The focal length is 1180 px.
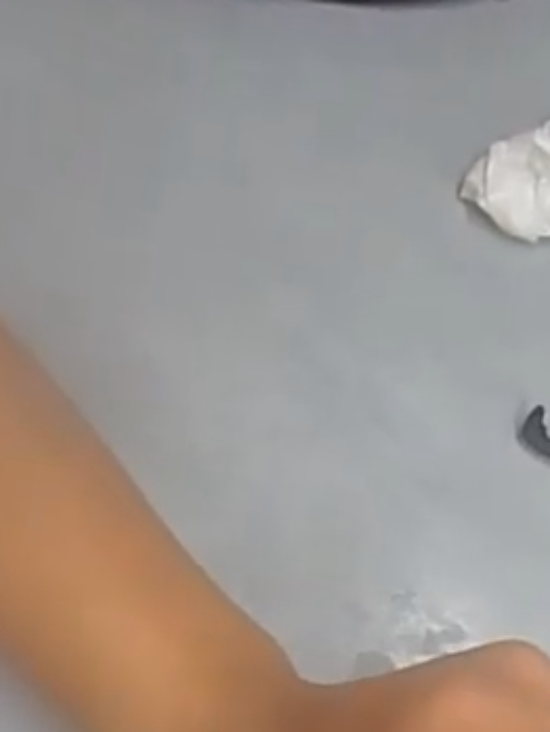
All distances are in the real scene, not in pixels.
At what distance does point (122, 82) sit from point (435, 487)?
18.3cm

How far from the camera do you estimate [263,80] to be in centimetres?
41.2

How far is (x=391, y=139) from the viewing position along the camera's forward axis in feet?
1.297

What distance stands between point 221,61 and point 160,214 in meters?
0.068

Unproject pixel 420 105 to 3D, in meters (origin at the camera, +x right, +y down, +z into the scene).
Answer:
(0.049, -0.088, 0.399)

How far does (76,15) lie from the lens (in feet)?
1.378

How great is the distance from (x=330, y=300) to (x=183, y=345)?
4.8 cm

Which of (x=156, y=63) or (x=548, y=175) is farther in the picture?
(x=156, y=63)

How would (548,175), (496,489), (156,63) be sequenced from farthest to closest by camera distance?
(156,63)
(548,175)
(496,489)

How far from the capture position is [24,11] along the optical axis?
16.49 inches

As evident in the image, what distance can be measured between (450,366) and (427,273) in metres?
0.035

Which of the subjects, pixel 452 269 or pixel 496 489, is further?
pixel 452 269

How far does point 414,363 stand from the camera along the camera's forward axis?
351mm

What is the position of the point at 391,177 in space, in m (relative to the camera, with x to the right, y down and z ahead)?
(0.038, -0.062, 0.389)

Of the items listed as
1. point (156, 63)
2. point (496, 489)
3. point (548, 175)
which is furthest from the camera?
point (156, 63)

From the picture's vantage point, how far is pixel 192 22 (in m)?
0.419

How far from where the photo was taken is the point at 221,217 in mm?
382

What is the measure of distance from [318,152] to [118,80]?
7.6 centimetres

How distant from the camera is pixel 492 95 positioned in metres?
0.396

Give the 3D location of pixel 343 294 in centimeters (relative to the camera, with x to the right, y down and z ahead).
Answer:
(2.1, -2.2, 36.6)

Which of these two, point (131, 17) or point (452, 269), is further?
point (131, 17)

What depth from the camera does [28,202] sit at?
1.265 feet

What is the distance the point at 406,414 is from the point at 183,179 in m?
0.113
